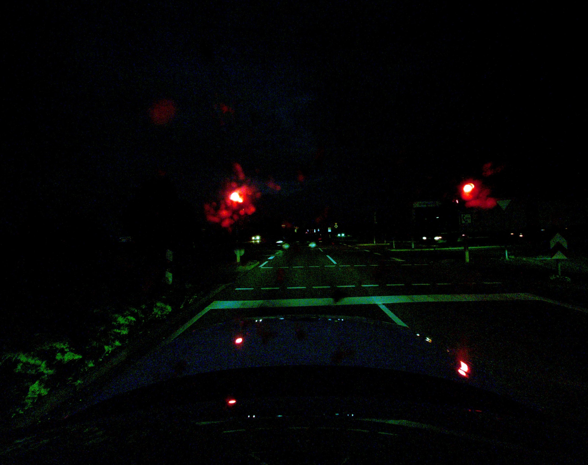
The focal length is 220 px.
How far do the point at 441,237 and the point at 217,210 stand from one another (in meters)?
30.8

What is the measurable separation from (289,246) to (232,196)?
1162cm

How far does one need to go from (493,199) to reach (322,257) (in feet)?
28.3

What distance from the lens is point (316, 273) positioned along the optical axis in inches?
322

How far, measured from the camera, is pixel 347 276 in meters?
7.41

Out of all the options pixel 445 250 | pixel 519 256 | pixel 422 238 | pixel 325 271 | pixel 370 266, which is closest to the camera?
pixel 325 271

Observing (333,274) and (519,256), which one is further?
(519,256)

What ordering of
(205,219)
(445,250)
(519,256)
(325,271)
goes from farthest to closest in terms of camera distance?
(205,219) > (445,250) > (519,256) > (325,271)

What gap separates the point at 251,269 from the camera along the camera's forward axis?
9425mm

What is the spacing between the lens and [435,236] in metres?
22.6

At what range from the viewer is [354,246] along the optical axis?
22.5 m

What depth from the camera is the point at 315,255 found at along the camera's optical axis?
46.9 ft

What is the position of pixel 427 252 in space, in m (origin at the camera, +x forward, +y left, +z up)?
(15.34, -8.99, -1.44)

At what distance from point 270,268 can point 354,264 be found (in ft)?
13.0

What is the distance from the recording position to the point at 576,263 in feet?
29.7

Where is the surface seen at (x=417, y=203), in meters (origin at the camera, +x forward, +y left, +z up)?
(17.55, -9.49, 2.18)

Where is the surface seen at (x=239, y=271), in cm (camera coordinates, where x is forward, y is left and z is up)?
(882, 233, -159)

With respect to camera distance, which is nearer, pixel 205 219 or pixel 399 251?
pixel 399 251

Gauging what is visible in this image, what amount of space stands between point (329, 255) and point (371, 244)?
12.5 m

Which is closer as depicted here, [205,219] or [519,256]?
[519,256]

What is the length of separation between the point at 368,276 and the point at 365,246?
15.6 metres

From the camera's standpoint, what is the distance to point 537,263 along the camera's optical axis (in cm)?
901

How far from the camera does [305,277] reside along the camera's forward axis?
750 cm
